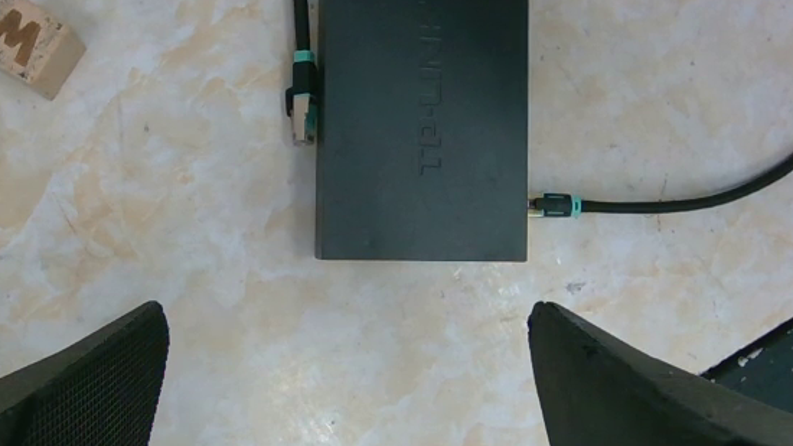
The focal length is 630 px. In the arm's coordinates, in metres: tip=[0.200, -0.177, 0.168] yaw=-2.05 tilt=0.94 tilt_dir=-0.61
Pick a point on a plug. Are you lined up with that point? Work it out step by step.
Plug: pixel (302, 108)
Where the gripper would land if lowered vertically: (291, 295)
Error right in the image ≈ 0.003 m
Error up in the image ≈ 0.087 m
Image right, in the arm's axes = (cos(yaw), sin(yaw)) = (cos(-2.05), sin(-2.05)) = (-0.461, -0.887)
Image up, in the arm's axes = (-sin(yaw), cos(yaw)) = (0.887, -0.461)
Move = error right × image right + error up × image up = 0.003 × (-0.461, -0.887) + 0.087 × (0.887, -0.461) = (0.076, -0.043) m
Target = tip + move = (0.200, -0.177) + (0.076, -0.043) = (0.276, -0.220) m
Distance to move = √(0.076² + (-0.043)²) = 0.087 m
Lined up (within 0.02 m)? 0.087 ≥ 0.02, so no
